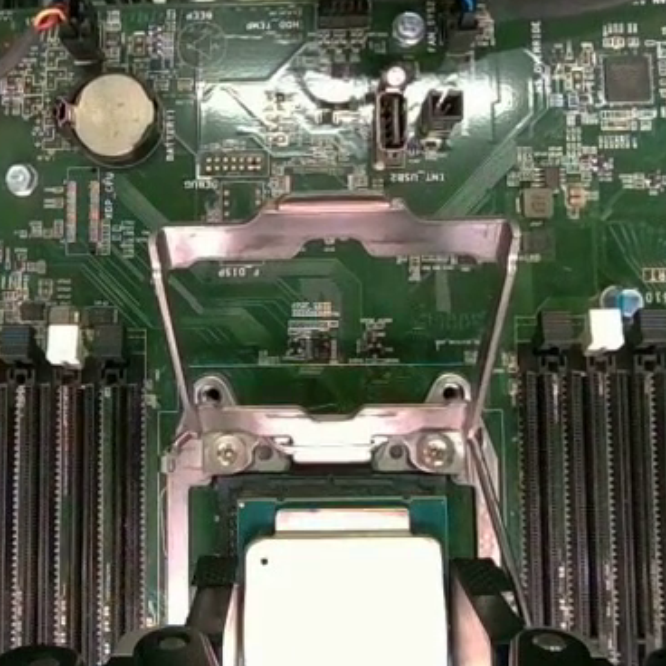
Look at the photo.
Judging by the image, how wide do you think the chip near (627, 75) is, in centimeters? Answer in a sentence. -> A grasp on the chip near (627, 75) requires a jaw opening of about 1.1 cm.
